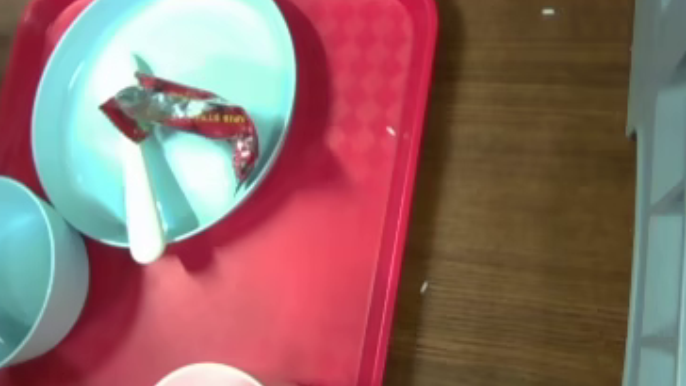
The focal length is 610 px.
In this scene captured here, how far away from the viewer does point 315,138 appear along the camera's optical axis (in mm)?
356

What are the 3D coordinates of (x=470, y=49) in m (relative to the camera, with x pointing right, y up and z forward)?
(0.070, 0.079, 0.346)

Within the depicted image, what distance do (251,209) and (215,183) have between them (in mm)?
28

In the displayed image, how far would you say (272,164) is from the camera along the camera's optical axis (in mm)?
358

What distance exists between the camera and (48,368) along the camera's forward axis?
1.207 feet

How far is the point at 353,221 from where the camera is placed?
0.34 meters

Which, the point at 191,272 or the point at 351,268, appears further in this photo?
the point at 191,272

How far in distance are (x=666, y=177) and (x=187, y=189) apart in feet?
0.83

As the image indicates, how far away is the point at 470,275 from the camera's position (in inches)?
12.36

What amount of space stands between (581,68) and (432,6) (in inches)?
3.35

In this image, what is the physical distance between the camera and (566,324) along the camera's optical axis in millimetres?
295

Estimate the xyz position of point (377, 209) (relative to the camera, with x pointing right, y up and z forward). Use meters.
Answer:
(0.019, -0.010, 0.334)

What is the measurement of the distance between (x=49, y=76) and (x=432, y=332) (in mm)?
297

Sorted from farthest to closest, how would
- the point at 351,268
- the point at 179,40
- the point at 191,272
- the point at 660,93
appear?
the point at 179,40 > the point at 191,272 > the point at 351,268 > the point at 660,93

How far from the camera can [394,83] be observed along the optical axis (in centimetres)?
35.0

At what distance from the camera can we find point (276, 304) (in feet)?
1.10

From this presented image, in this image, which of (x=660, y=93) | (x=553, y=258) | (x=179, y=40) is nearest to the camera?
(x=660, y=93)

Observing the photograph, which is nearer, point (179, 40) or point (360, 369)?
point (360, 369)

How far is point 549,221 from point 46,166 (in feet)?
1.01

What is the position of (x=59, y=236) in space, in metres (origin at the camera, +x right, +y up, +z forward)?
(-0.164, -0.025, 0.345)

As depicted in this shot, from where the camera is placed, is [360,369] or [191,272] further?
[191,272]

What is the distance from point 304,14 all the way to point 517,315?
0.22 meters

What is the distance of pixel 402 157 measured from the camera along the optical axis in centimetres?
33.2
